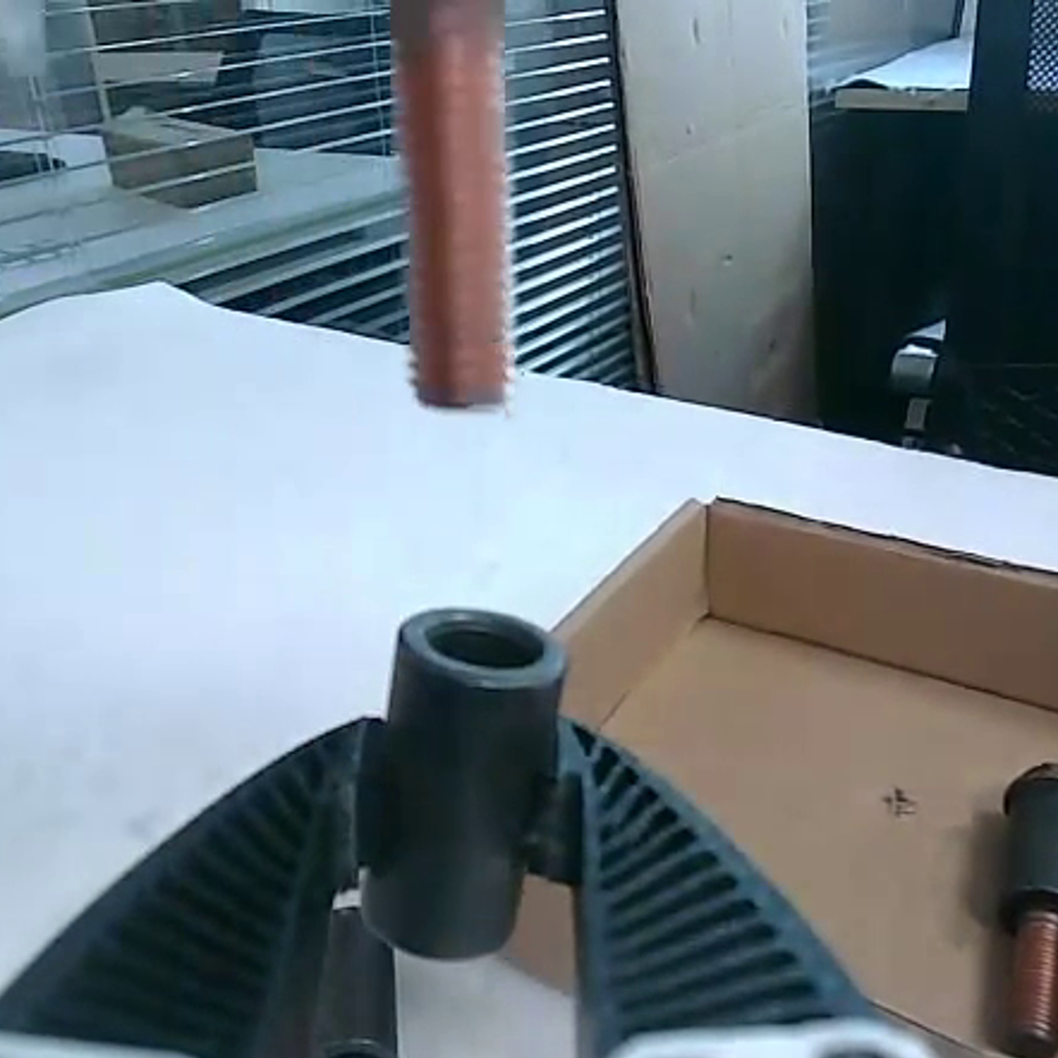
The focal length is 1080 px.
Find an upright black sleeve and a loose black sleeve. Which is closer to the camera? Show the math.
Upright black sleeve: pixel (467, 767), depth: about 11.4 cm
Loose black sleeve: pixel (353, 1032), depth: about 20.5 cm
Compare the depths: 11.4 < 20.5
Answer: upright black sleeve
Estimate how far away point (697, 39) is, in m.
1.098
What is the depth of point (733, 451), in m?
0.443
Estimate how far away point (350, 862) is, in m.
0.116
